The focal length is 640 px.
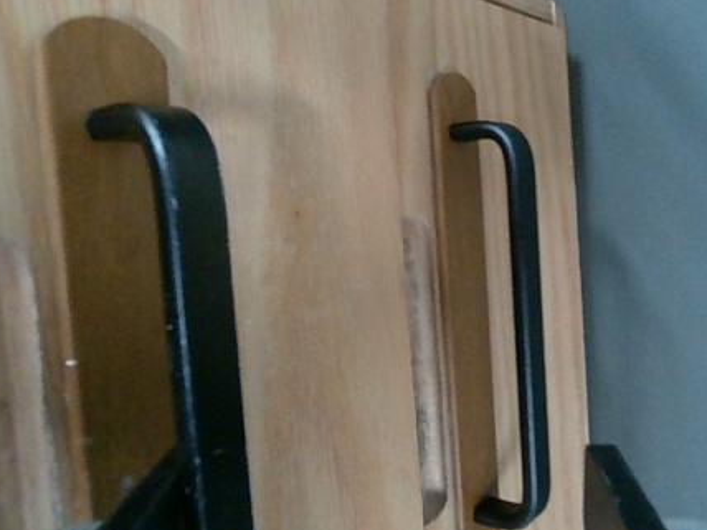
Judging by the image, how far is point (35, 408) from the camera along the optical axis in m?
0.143

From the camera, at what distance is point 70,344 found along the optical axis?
0.474 ft

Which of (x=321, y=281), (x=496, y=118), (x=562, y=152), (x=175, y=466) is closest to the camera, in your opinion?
(x=175, y=466)

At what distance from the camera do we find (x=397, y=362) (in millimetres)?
229

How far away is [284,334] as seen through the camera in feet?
0.632

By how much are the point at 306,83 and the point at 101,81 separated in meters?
0.066

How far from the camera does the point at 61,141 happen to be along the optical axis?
5.67 inches

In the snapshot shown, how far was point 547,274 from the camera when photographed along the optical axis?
0.311 meters

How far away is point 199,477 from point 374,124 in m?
0.134

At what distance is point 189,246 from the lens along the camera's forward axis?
0.424ft

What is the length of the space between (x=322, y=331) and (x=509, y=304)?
0.107 metres

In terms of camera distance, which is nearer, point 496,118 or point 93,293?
point 93,293

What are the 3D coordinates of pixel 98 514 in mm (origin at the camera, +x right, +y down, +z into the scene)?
(-55, 54, 148)

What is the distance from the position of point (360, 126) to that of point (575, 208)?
18.7 centimetres

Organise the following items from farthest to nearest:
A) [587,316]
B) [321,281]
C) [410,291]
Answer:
[587,316] → [410,291] → [321,281]

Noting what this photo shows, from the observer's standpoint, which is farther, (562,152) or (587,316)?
(587,316)

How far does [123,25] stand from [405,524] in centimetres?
18.3

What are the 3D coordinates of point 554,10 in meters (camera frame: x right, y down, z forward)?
(0.109, -0.138, 0.329)

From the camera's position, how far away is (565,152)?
330 millimetres

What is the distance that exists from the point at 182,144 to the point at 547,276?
0.737 ft

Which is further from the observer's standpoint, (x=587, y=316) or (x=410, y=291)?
(x=587, y=316)

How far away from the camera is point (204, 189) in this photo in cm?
13.3

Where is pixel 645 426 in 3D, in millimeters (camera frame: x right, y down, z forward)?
(164, 91, 344)
